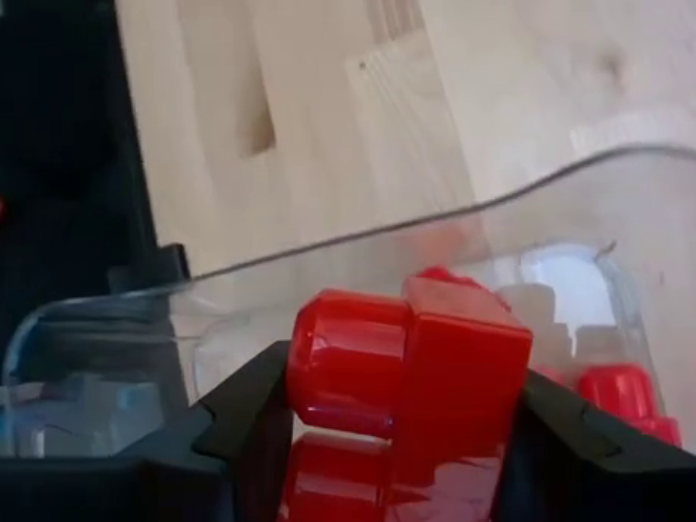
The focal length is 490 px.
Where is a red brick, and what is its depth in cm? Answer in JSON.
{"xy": [403, 394], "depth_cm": 8.0}
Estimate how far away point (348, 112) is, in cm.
26.3
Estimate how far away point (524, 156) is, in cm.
23.0
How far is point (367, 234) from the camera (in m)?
0.255
